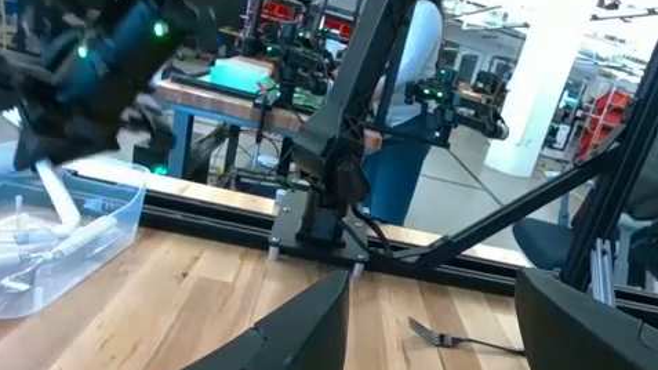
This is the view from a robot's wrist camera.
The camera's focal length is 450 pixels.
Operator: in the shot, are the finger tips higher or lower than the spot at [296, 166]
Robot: Lower.
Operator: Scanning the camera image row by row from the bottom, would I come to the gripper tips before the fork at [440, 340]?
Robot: No.
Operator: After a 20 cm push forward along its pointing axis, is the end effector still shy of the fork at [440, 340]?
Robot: Yes.
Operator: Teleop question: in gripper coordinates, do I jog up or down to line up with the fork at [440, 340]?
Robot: Down.
